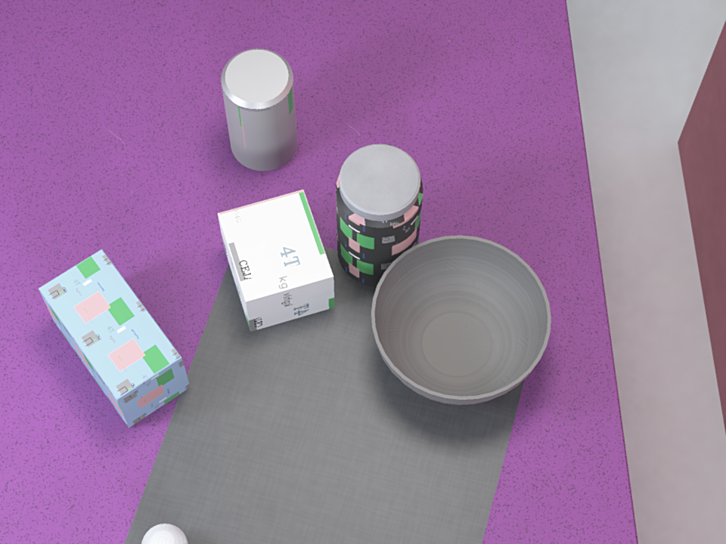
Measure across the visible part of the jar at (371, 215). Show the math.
Physical size ≈ 7.4 cm
Edge pixels: (336, 215), (420, 215)
Size in the image = 420 − 336 = 84 px
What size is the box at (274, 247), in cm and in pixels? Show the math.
Physical size ≈ 11.3 cm
Edge pixels: (261, 201), (295, 318)
Size in the image = √((295 − 261)² + (318 − 201)²) = 122 px
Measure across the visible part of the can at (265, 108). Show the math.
Physical size ≈ 6.3 cm
Edge pixels: (226, 114), (294, 105)
Size in the image = √((294 − 226)² + (114 − 105)²) = 69 px
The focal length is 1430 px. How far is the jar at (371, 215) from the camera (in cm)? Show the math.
Distance = focal length × physical size ÷ size in the image = 1430 × 7.4 ÷ 84 = 126.0 cm
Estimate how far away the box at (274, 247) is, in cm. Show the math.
Distance = focal length × physical size ÷ size in the image = 1430 × 11.3 ÷ 122 = 132.5 cm
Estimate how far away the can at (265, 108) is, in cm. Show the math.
Distance = focal length × physical size ÷ size in the image = 1430 × 6.3 ÷ 69 = 130.6 cm
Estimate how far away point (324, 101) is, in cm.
144.6
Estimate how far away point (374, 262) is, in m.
1.303
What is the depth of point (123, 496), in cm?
126.7
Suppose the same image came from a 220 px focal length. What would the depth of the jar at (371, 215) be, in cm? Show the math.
Distance = focal length × physical size ÷ size in the image = 220 × 7.4 ÷ 84 = 19.4 cm
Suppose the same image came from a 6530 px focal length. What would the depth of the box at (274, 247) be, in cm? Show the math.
Distance = focal length × physical size ÷ size in the image = 6530 × 11.3 ÷ 122 = 604.8 cm
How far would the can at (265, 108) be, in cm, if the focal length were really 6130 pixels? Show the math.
Distance = focal length × physical size ÷ size in the image = 6130 × 6.3 ÷ 69 = 559.7 cm
